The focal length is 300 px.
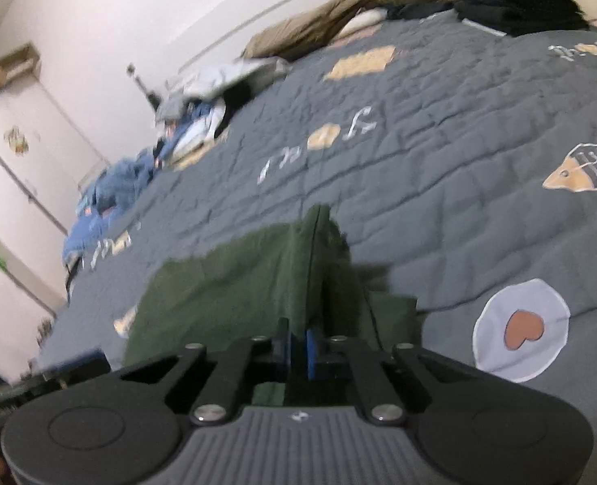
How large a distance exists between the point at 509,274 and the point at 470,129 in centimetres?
19.4

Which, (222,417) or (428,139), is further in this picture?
(428,139)

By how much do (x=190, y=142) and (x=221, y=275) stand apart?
829 mm

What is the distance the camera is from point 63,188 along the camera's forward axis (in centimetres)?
174.6

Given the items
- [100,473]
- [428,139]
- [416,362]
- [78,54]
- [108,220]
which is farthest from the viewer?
[78,54]

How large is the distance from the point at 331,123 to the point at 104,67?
6.996ft

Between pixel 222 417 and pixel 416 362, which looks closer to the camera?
pixel 222 417

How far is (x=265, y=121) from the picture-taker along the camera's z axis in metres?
0.660

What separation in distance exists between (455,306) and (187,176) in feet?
2.222

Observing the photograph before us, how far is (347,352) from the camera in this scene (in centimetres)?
8.8

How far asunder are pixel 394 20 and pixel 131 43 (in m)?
1.645

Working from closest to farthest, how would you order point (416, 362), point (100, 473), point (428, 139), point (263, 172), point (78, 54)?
1. point (100, 473)
2. point (416, 362)
3. point (428, 139)
4. point (263, 172)
5. point (78, 54)

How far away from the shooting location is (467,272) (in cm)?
18.7

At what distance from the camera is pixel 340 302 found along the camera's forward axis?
15.6cm

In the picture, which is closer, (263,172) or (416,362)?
(416,362)

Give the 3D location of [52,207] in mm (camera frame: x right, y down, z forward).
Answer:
(-1768, -270, 1624)

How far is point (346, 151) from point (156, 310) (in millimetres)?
296

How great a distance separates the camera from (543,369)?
112mm

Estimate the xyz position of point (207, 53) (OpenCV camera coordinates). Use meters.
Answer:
(-0.533, -1.123, 1.477)

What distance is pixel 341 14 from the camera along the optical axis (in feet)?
3.470

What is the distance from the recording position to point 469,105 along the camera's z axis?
12.08 inches

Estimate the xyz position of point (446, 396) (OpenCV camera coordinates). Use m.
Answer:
(0.036, 0.037, 0.060)

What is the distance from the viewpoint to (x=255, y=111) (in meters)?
0.813
